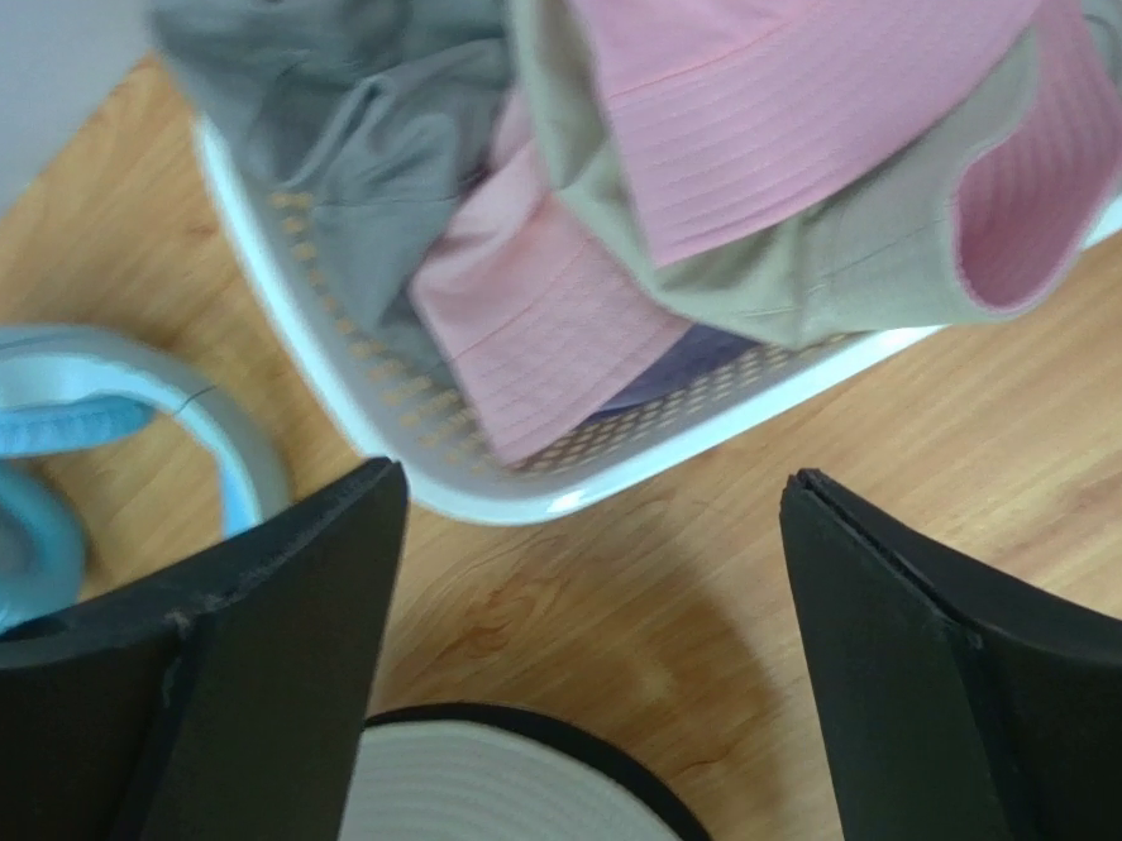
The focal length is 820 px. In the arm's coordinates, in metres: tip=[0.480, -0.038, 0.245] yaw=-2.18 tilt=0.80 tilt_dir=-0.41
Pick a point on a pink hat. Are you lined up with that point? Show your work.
Pink hat: at (802, 63)
Where the gripper would land if lowered vertically: (688, 383)
Gap right in the image ~ 0.041 m
Gap up in the image ~ 0.112 m
Image right, in the arm's axes = (cos(yaw), sin(yaw)) = (cos(-2.18), sin(-2.18)) = (-0.572, -0.820)
Image up, in the arm's axes = (-sin(yaw), cos(yaw)) = (0.820, -0.572)
Move = gap right * image right + gap up * image up = 0.041 * (-0.572, -0.820) + 0.112 * (0.820, -0.572) = (0.068, -0.098) m
New position = tip + move = (0.480, -0.038) + (0.068, -0.098) = (0.548, -0.136) m
Length of the move = sqrt(0.068**2 + (-0.098)**2) = 0.119 m
Lined up (within 0.02 m)? 0.119 >= 0.02, so no
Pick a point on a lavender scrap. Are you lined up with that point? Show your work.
Lavender scrap: at (687, 357)
Where the gripper would land if lowered vertically: (688, 383)
Gap right in the image ~ 0.000 m
Gap up in the image ~ 0.009 m
Image right, in the arm's axes = (cos(yaw), sin(yaw)) = (cos(-2.18), sin(-2.18)) = (-0.572, -0.820)
Image up, in the arm's axes = (-sin(yaw), cos(yaw)) = (0.820, -0.572)
Move = gap right * image right + gap up * image up = 0.000 * (-0.572, -0.820) + 0.009 * (0.820, -0.572) = (0.007, -0.005) m
New position = tip + move = (0.480, -0.038) + (0.007, -0.005) = (0.487, -0.043) m
Length of the move = sqrt(0.007**2 + (-0.005)**2) = 0.009 m
Lined up (within 0.02 m)? 0.009 < 0.02, so yes
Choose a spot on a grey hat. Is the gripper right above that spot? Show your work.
Grey hat: at (326, 63)
Where the gripper would land if lowered vertically: (688, 383)
Gap right in the image ~ -0.127 m
Gap up in the image ~ 0.120 m
Image right, in the arm's axes = (cos(yaw), sin(yaw)) = (cos(-2.18), sin(-2.18)) = (-0.572, -0.820)
Image up, in the arm's axes = (-sin(yaw), cos(yaw)) = (0.820, -0.572)
Move = gap right * image right + gap up * image up = -0.127 * (-0.572, -0.820) + 0.120 * (0.820, -0.572) = (0.171, 0.036) m
New position = tip + move = (0.480, -0.038) + (0.171, 0.036) = (0.651, -0.002) m
Length of the move = sqrt(0.171**2 + 0.036**2) = 0.175 m
Lined up (within 0.02 m)? 0.175 >= 0.02, so no
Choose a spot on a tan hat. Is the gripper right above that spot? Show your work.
Tan hat: at (859, 253)
Where the gripper would land if lowered vertically: (688, 383)
Gap right in the image ~ 0.058 m
Gap up in the image ~ 0.046 m
Image right, in the arm's axes = (cos(yaw), sin(yaw)) = (cos(-2.18), sin(-2.18)) = (-0.572, -0.820)
Image up, in the arm's axes = (-sin(yaw), cos(yaw)) = (0.820, -0.572)
Move = gap right * image right + gap up * image up = 0.058 * (-0.572, -0.820) + 0.046 * (0.820, -0.572) = (0.005, -0.074) m
New position = tip + move = (0.480, -0.038) + (0.005, -0.074) = (0.485, -0.112) m
Length of the move = sqrt(0.005**2 + (-0.074)**2) = 0.074 m
Lined up (within 0.02 m)? 0.074 >= 0.02, so no
